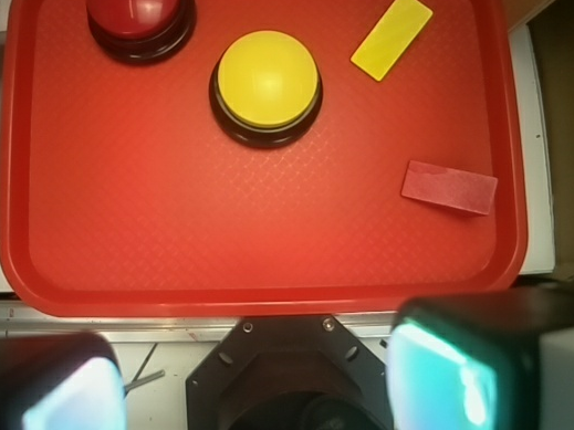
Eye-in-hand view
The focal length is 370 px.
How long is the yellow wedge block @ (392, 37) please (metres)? 0.068 metres
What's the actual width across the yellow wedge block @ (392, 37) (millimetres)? 30 millimetres
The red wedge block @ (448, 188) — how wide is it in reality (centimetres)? 3.0 centimetres
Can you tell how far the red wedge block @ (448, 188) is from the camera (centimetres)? 28.0 centimetres
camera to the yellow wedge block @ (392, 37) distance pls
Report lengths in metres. 0.286 metres
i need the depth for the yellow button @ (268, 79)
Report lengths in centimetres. 25.8 centimetres
